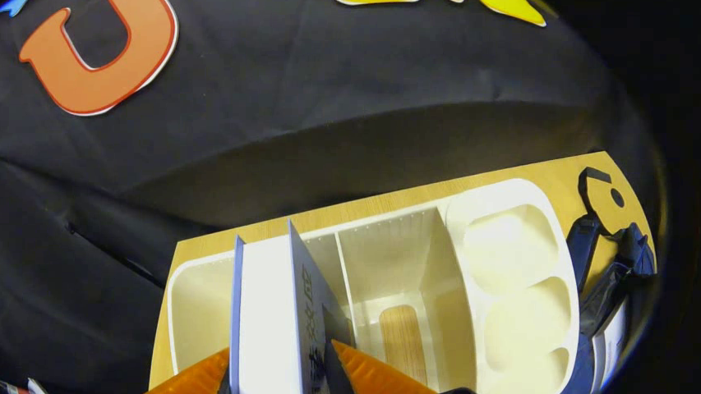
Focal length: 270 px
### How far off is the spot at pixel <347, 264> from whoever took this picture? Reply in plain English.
Somewhere near 21.4cm.

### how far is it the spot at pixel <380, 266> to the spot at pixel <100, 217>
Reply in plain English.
Estimated: 57.4cm.

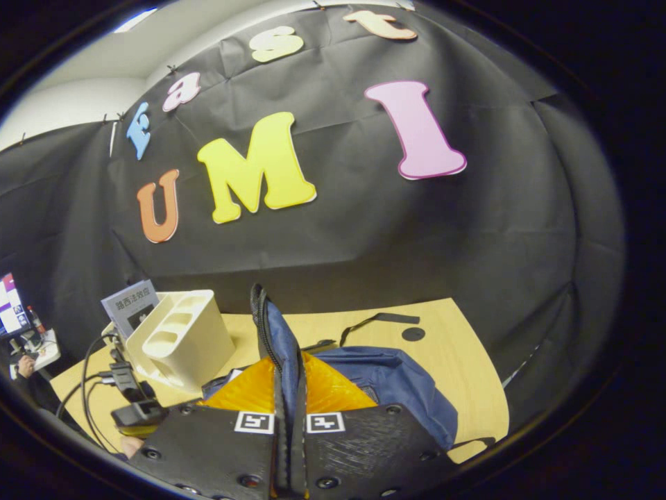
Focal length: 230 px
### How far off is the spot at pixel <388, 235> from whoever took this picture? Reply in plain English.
Somewhere near 53.2cm.

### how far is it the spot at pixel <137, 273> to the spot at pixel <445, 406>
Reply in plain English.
Estimated: 134.9cm.

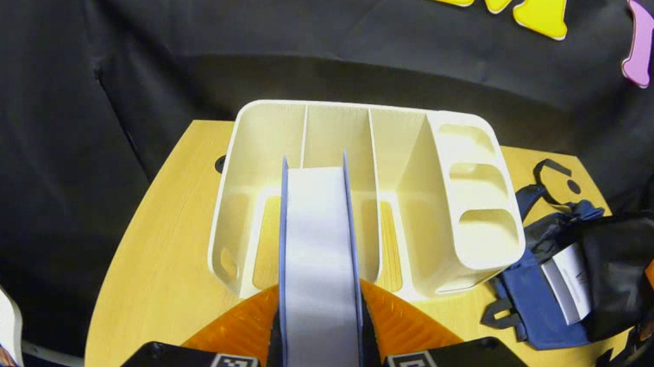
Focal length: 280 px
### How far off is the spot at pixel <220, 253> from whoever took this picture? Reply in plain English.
Somewhere near 24.8cm.

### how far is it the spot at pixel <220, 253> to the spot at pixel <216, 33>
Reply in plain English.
Estimated: 43.7cm.

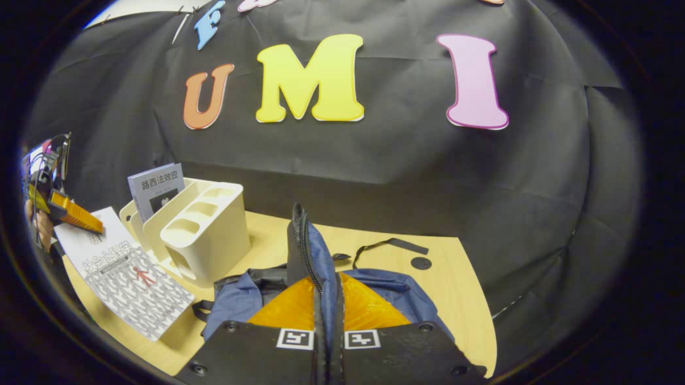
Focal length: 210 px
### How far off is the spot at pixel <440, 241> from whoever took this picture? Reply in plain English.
Somewhere near 58.3cm.

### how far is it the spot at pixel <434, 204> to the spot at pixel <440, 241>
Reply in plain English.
Estimated: 13.8cm.

